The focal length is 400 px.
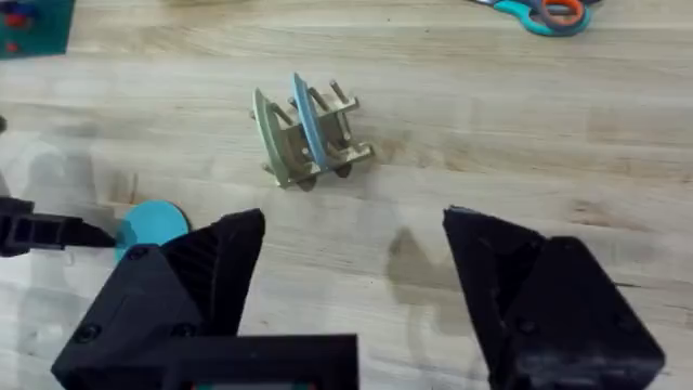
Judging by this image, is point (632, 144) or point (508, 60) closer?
point (632, 144)

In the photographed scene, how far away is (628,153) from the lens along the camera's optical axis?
1.400 ft

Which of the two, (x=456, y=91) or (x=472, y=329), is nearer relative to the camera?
(x=472, y=329)

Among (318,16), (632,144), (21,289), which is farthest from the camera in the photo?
(21,289)

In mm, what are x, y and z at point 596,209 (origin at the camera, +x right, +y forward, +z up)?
(262, 424, -22)

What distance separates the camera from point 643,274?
1.324 ft

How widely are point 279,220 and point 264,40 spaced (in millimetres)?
257

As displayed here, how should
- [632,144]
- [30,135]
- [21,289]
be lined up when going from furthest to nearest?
[30,135], [21,289], [632,144]

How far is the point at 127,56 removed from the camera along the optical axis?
612mm

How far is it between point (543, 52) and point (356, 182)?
26.9 centimetres

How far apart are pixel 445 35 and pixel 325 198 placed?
25.5cm

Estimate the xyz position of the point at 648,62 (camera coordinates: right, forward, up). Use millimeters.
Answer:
(329, 439, 141)

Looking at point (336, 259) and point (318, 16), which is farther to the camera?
point (318, 16)

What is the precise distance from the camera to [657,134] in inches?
16.68

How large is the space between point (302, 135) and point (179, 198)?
19.6 cm

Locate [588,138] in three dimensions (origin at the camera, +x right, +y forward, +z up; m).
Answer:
(0.263, 0.439, 0.057)

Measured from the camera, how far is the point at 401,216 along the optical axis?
471 mm

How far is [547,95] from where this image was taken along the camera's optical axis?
1.499 ft

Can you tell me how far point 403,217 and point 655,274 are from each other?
0.262 metres

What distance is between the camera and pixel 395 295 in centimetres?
45.7

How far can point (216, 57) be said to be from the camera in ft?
1.879

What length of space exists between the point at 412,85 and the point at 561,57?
174 mm

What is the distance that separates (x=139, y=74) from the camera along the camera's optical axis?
600mm
